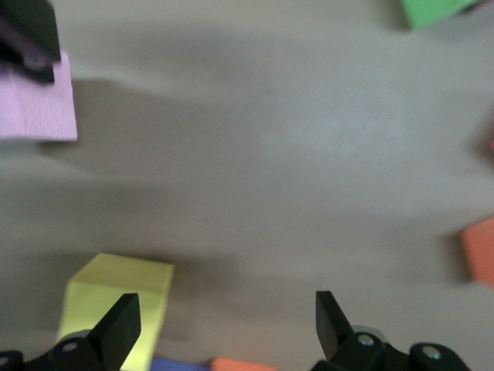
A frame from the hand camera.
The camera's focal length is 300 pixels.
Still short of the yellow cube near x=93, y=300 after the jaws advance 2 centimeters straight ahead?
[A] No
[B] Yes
B
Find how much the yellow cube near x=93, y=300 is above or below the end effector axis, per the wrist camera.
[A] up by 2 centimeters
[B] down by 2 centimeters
B
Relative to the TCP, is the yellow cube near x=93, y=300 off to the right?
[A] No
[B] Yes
A
